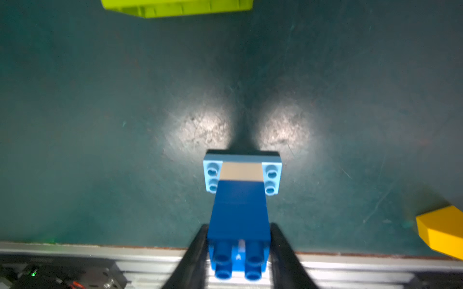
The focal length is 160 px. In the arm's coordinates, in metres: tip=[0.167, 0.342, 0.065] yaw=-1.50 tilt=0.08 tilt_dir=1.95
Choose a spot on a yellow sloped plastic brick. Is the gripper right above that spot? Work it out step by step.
Yellow sloped plastic brick: at (139, 10)
Going straight down, the gripper lands at: (236, 234)
Error right in the image ≈ -0.055 m
Error up in the image ≈ 0.107 m
Image right, in the arm's axes = (cos(yaw), sin(yaw)) = (cos(-1.50), sin(-1.50)) = (0.071, -0.997)
Image up, in the arm's axes = (-sin(yaw), cos(yaw)) = (0.997, 0.071)
Move = error right * image right + error up * image up = -0.055 * (0.071, -0.997) + 0.107 * (0.997, 0.071) = (0.103, 0.062) m
New position = tip + move = (0.167, 0.342) + (0.103, 0.062) = (0.270, 0.404) m
Distance to move = sqrt(0.103^2 + 0.062^2) = 0.120 m
Lined up (within 0.02 m)? 0.120 >= 0.02, so no
